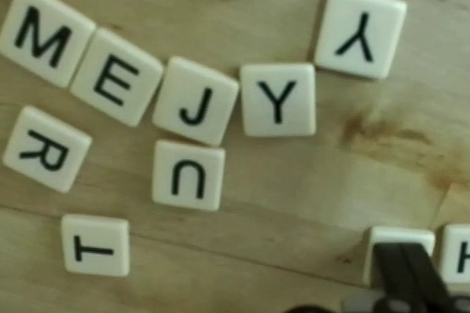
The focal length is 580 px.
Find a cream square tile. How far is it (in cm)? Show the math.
Position in the image: (48, 145)
Edges: (12, 133), (80, 165)
Size in the image = √((80 - 12)² + (165 - 133)²) = 75 px
Actual size ≈ 1.9 cm
Depth = focal length × actual size / size in the image = 580 × 1.9 / 75 = 14.7 cm
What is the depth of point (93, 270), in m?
0.174
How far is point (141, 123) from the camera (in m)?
0.155
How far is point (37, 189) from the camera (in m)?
0.165
